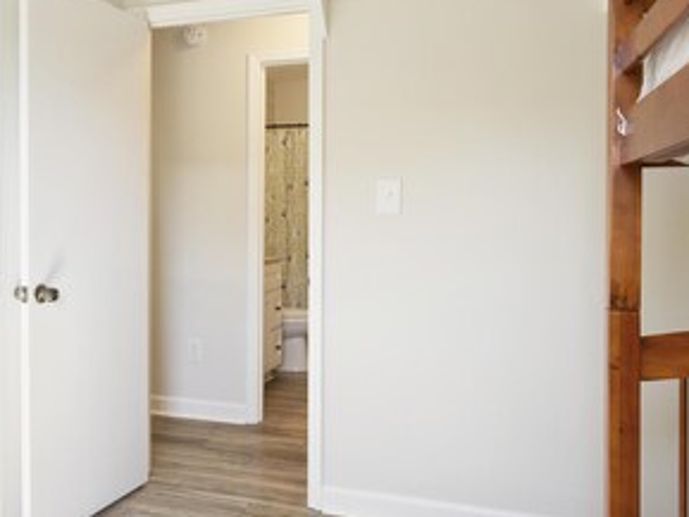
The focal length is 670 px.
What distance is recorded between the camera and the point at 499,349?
254cm

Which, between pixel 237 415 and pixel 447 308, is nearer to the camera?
pixel 447 308

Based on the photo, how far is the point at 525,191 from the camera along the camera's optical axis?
2.50 metres

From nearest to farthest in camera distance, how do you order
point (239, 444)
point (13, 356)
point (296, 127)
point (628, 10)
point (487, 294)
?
point (628, 10)
point (13, 356)
point (487, 294)
point (239, 444)
point (296, 127)

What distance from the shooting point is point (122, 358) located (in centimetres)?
260

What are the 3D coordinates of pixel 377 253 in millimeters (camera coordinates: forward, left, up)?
(2613, -105, 23)

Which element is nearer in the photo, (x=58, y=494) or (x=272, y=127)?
(x=58, y=494)

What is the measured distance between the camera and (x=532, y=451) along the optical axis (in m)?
2.54

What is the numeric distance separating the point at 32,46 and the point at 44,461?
1.38 meters

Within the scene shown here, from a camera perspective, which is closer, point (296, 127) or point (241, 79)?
point (241, 79)

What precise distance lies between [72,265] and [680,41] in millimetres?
1897

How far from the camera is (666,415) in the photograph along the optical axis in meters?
2.45

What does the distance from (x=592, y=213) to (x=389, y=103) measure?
0.79 metres

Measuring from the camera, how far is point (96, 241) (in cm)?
240

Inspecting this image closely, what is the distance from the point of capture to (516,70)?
248 cm

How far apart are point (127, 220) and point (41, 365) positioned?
725 millimetres

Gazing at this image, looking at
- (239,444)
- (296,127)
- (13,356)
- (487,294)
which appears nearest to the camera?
(13,356)

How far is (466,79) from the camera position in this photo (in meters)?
2.52

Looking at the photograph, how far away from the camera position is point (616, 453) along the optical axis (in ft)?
4.89

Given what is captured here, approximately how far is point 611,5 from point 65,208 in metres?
1.71

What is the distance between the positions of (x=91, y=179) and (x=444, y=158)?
1304 mm

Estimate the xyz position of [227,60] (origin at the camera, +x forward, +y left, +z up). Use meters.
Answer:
(3.62, 0.66, 1.10)

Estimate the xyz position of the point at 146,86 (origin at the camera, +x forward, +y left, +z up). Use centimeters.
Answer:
(274, 86, 74)
